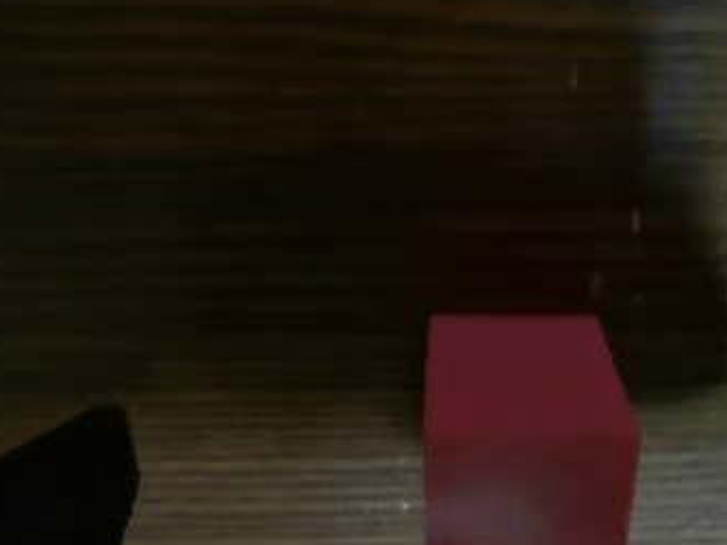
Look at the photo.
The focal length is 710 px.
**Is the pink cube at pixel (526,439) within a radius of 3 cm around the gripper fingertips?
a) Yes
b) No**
a

